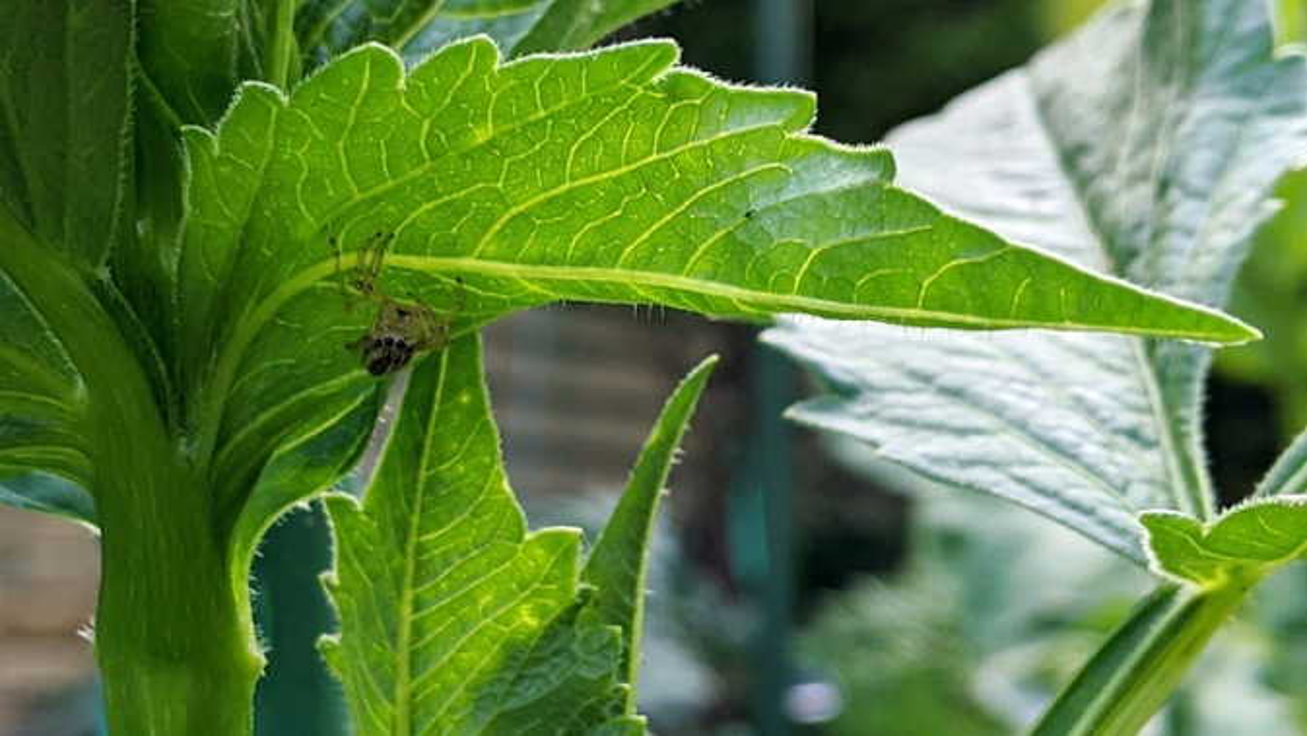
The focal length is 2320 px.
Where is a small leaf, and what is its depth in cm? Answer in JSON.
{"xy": [636, 525], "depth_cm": 22.9}
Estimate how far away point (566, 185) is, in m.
0.188
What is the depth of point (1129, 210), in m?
0.309
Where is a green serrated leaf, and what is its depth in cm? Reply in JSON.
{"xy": [556, 226], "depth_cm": 19.0}
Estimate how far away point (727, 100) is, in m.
0.185
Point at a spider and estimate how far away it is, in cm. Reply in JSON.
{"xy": [391, 313], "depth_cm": 19.6}
